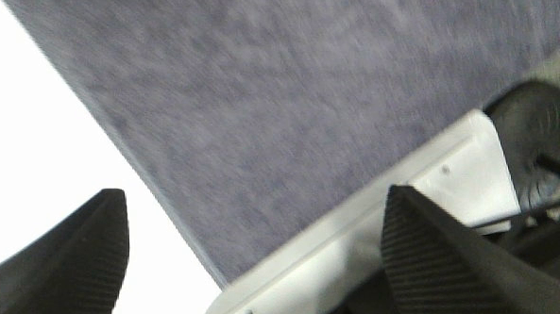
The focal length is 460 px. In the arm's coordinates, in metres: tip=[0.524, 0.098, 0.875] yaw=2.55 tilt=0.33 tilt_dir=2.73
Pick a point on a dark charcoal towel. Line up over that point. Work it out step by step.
Dark charcoal towel: pixel (264, 47)
Where the gripper would land: (168, 81)
Gap right in the image ≈ 0.054 m
Gap up in the image ≈ 0.016 m
Image right, in the arm's axes = (cos(yaw), sin(yaw)) = (cos(2.55), sin(2.55)) = (-0.830, 0.558)
Image up, in the arm's axes = (-sin(yaw), cos(yaw)) = (-0.558, -0.830)
Move = gap right × image right + gap up × image up = 0.054 × (-0.830, 0.558) + 0.016 × (-0.558, -0.830) = (-0.054, 0.017) m
Goal = tip + move = (0.524, 0.098) + (-0.054, 0.017) = (0.470, 0.115) m
Distance to move = √((-0.054)² + 0.017²) = 0.057 m
Lined up before the move (within 0.02 m)? 0.057 ≥ 0.02, so no
